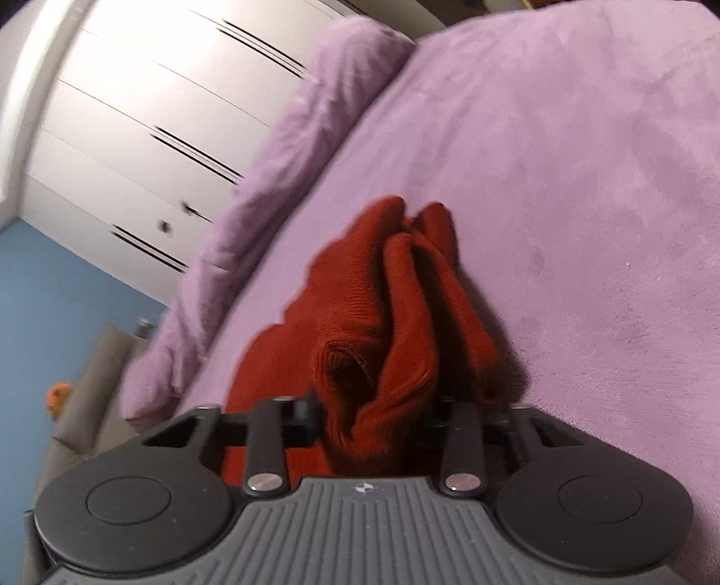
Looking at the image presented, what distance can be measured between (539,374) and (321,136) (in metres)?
0.70

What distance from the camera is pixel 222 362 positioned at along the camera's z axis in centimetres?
69.9

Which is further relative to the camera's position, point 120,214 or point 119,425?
point 120,214

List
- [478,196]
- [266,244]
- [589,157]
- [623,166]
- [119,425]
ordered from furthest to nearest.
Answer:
[119,425]
[266,244]
[478,196]
[589,157]
[623,166]

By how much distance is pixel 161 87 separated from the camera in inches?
57.83

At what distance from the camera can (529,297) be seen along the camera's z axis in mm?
148

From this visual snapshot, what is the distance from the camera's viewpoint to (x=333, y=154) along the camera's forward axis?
2.314 feet

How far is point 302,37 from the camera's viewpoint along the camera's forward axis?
1.48 metres

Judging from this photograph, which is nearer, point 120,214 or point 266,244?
point 266,244

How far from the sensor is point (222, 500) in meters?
0.05

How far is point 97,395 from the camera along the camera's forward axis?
127.2 centimetres

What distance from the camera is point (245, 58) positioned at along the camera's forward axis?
1499mm

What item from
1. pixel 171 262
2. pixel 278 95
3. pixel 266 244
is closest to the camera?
pixel 266 244

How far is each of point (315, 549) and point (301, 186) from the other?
2.508ft

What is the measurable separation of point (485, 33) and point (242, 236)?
68.5 centimetres

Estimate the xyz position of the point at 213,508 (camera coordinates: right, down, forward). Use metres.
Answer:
(-0.026, 0.035, 0.046)

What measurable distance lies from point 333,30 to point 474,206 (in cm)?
74.5

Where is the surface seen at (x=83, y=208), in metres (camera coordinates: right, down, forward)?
(-2.067, -0.714, 1.744)

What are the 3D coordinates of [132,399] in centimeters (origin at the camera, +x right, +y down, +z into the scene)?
(-85.6, 34.8, 98.6)

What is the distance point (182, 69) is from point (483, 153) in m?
2.15

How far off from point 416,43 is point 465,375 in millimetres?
910

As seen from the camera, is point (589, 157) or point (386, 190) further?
point (386, 190)

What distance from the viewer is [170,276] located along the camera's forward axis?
87.85 inches
